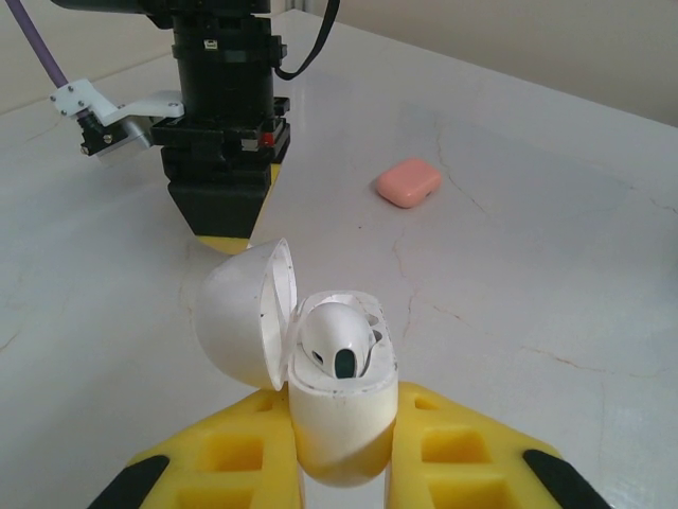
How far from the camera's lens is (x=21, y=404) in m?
0.24

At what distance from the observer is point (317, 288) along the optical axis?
30.9 cm

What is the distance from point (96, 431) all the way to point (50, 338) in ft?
0.25

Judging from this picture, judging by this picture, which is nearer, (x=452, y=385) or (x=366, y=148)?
(x=452, y=385)

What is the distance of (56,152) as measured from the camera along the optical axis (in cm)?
40.4

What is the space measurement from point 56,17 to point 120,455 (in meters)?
0.51

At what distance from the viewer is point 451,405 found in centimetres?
7.5

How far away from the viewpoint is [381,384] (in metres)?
0.07

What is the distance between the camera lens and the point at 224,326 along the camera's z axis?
0.07 m

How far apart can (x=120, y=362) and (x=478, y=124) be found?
440mm

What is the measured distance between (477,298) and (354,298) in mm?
243

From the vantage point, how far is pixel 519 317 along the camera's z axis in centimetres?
30.2

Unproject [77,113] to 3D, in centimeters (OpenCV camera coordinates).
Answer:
(-15.8, -8.4, 24.9)

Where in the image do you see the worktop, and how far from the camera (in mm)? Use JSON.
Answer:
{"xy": [530, 265], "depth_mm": 339}

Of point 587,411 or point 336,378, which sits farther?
point 587,411

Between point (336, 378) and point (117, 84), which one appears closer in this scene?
point (336, 378)

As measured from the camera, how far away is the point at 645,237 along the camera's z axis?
0.37 m

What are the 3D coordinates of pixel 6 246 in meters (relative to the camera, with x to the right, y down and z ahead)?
(-0.258, -0.006, 0.319)
